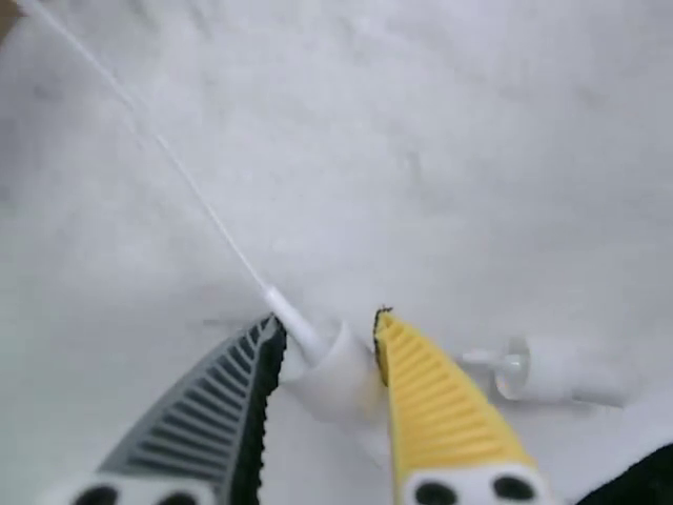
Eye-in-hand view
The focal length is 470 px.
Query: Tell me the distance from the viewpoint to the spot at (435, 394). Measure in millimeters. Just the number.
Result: 100
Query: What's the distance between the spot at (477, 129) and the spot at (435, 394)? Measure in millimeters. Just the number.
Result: 89
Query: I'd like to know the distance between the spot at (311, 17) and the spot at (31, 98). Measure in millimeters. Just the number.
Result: 95
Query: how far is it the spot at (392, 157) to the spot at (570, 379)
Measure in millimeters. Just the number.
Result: 97
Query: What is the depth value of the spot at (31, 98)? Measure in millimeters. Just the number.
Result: 155
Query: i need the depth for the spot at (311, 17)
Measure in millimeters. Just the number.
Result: 144
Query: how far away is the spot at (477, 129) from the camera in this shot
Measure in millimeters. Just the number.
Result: 151
